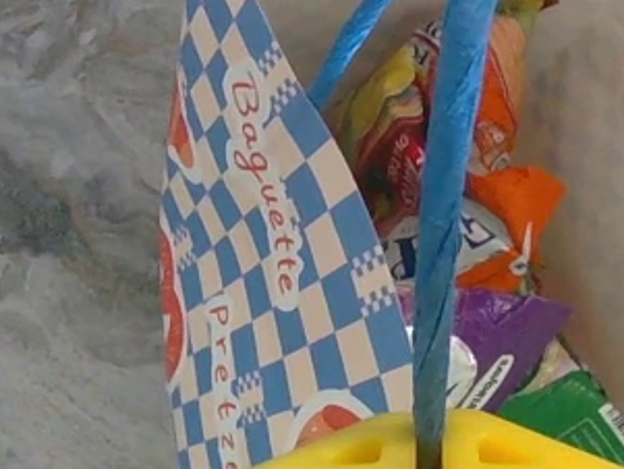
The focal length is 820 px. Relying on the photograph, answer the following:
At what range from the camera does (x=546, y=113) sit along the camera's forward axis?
1.186ft

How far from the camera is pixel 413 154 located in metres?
0.294

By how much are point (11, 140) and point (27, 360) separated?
0.365ft

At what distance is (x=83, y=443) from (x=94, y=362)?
0.036 metres

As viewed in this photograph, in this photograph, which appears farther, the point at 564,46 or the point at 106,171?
the point at 106,171

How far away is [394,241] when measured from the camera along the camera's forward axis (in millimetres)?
313

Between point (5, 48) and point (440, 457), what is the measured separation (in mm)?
421

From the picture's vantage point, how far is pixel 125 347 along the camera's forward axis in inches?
16.17

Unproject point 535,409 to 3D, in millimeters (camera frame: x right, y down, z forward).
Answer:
(81, 63, 295)

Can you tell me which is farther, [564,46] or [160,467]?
[160,467]

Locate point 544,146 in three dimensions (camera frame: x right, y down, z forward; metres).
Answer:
(0.108, -0.041, 0.367)

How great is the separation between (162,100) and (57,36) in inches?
2.60

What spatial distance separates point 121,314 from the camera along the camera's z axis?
0.415 metres

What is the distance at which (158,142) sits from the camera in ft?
1.460

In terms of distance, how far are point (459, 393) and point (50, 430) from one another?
223 mm

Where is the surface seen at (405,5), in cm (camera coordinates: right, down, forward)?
(3.7, -9.0, 31.2)

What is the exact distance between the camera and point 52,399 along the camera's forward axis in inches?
15.67

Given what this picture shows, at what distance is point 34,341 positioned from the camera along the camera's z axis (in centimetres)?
40.4

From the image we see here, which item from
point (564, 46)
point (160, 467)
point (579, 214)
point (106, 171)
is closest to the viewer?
point (564, 46)

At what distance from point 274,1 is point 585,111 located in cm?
14.2

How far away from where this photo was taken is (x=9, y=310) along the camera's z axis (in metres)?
0.406

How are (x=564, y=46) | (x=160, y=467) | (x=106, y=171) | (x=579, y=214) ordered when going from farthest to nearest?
(x=106, y=171) > (x=160, y=467) > (x=579, y=214) > (x=564, y=46)
